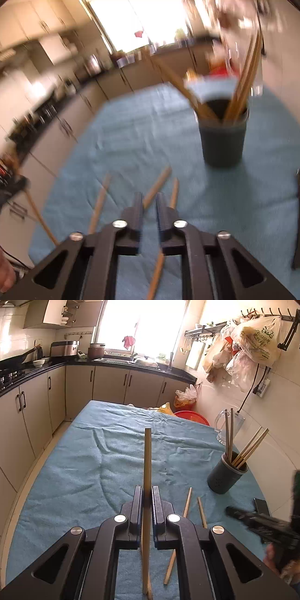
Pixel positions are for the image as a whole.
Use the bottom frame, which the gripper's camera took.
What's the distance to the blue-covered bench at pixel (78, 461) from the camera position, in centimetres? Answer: 31.0 centimetres
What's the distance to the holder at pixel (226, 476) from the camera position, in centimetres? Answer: 31.2 centimetres
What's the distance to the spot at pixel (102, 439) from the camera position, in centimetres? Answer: 39.3 centimetres
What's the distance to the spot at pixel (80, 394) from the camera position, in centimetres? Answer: 138.9 centimetres
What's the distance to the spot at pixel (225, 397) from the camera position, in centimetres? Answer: 87.9 centimetres
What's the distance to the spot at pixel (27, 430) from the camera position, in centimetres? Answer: 79.6 centimetres
